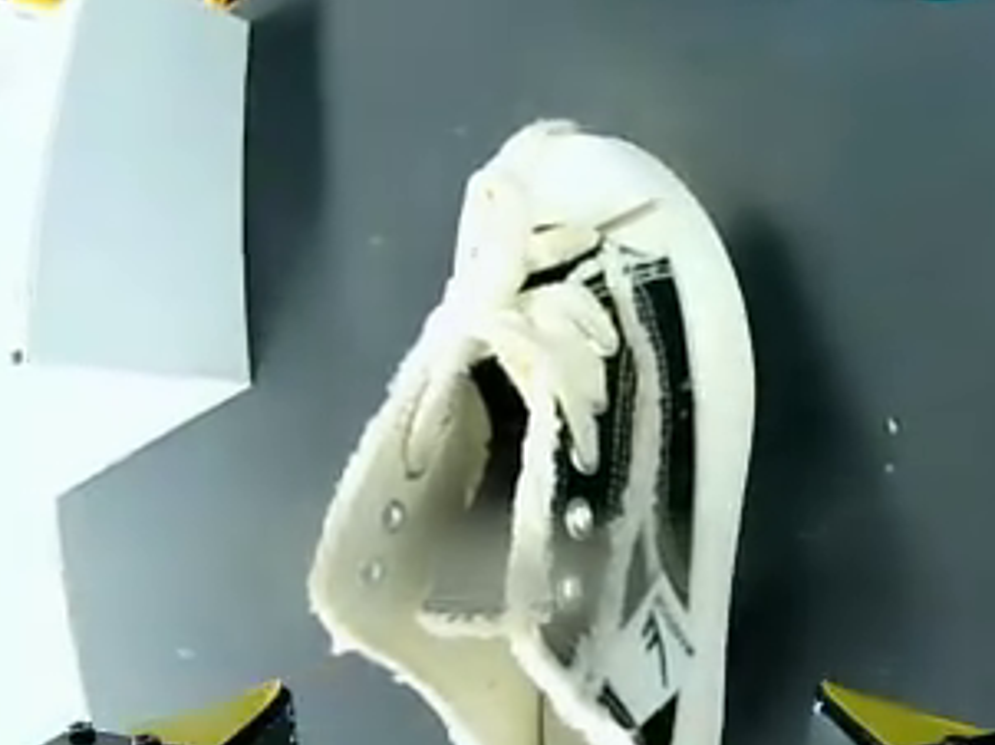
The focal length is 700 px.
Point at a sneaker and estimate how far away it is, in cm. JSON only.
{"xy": [528, 545], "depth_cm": 15.9}
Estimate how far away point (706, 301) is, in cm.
21.1
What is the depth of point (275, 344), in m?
0.37
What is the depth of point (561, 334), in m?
0.18
